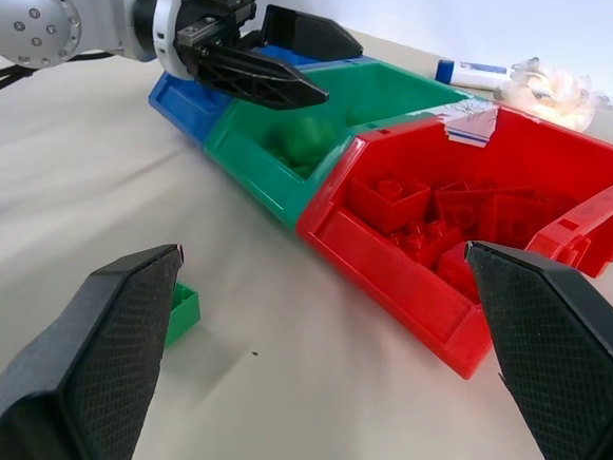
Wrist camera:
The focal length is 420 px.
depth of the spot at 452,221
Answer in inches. About 9.6 in from the camera.
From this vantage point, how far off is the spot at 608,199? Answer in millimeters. About 204 mm.
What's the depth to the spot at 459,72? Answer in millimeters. It's about 611 mm away.
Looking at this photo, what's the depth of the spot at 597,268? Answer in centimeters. Maybe 25.8 cm.
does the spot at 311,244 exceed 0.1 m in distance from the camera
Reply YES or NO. YES
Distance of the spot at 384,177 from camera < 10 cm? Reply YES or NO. NO
